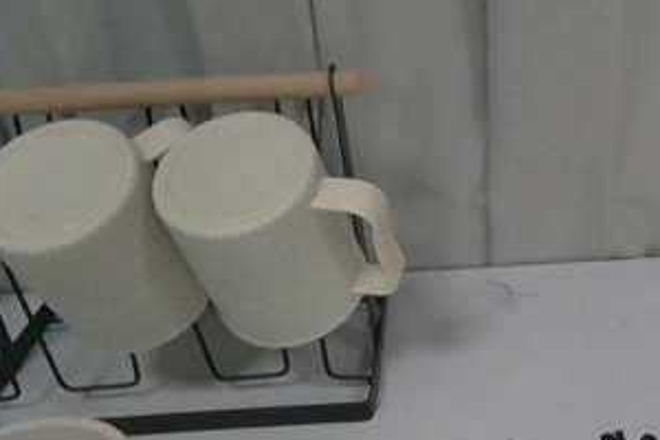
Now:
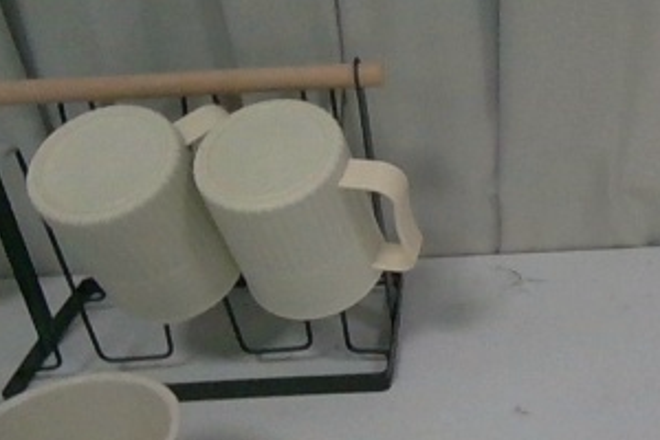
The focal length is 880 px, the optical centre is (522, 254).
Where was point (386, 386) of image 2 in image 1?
[368, 415]
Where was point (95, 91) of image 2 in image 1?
[49, 102]
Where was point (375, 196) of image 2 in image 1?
[352, 218]
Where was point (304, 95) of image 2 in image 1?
[277, 106]
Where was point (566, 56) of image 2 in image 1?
[559, 59]
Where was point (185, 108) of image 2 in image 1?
[149, 120]
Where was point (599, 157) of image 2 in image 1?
[595, 165]
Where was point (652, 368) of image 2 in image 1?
[652, 393]
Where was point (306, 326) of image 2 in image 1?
[282, 353]
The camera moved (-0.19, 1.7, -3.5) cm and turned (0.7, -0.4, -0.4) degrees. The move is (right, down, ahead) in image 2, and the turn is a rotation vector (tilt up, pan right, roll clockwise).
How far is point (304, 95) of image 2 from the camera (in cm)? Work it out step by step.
In image 1: (277, 106)
Lens distortion: small
Corrected for the turn = (277, 106) rotated by (-0.7, 0.4, 0.4) degrees = (285, 116)
Parallax in y = 116 - 95 = 21 px
Pixels from centre = 116 - 254 = -138 px
Depth = (focal length · move down - pixels from centre · move ahead) / parallax = (880 · 1.7 - (-138) · (-3.5)) / 21 = (1496 - 483) / 21 = 1013 / 21 = 48.2 cm
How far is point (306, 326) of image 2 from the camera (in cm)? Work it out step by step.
In image 1: (282, 353)
Lens distortion: small
Corrected for the turn = (282, 353) rotated by (-0.7, 0.4, 0.4) degrees = (288, 362)
Parallax in y = 362 - 326 = 36 px
Pixels from centre = 362 - 254 = 108 px
Depth = (focal length · move down - pixels from centre · move ahead) / parallax = (880 · 1.7 - 108 · (-3.5)) / 36 = (1496 - (-378)) / 36 = 1874 / 36 = 52.1 cm
